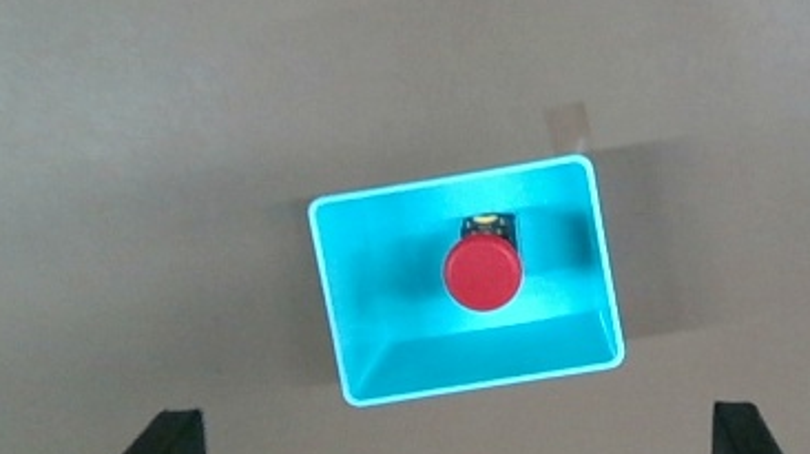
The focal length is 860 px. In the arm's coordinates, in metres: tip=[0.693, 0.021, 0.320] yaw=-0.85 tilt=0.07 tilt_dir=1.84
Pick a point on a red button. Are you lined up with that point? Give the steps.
Red button: pixel (479, 271)
Spot straight below the gripper: (535, 178)
Error right in the image: about -0.023 m
Error up in the image: about -0.033 m
Image right, in the arm's axes = (cos(yaw), sin(yaw)) = (cos(-0.85), sin(-0.85)) = (0.660, -0.751)
Image up, in the arm's axes = (-sin(yaw), cos(yaw)) = (0.751, 0.660)
Move = error right * image right + error up * image up = -0.023 * (0.660, -0.751) + (-0.033) * (0.751, 0.660) = (-0.040, -0.005) m
Target = tip + move = (0.693, 0.021) + (-0.040, -0.005) = (0.653, 0.016) m
Distance to move = sqrt((-0.040)^2 + (-0.005)^2) = 0.040 m
Lined up (within 0.02 m)? 0.040 >= 0.02, so no
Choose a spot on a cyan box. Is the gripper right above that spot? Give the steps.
Cyan box: pixel (410, 342)
Spot straight below the gripper: (535, 178)
Error right in the image: about -0.072 m
Error up in the image: about -0.093 m
Image right, in the arm's axes = (cos(yaw), sin(yaw)) = (cos(-0.85), sin(-0.85)) = (0.660, -0.751)
Image up, in the arm's axes = (-sin(yaw), cos(yaw)) = (0.751, 0.660)
Move = error right * image right + error up * image up = -0.072 * (0.660, -0.751) + (-0.093) * (0.751, 0.660) = (-0.117, -0.007) m
Target = tip + move = (0.693, 0.021) + (-0.117, -0.007) = (0.576, 0.014) m
Distance to move = sqrt((-0.117)^2 + (-0.007)^2) = 0.117 m
Lined up (within 0.02 m)? 0.117 >= 0.02, so no
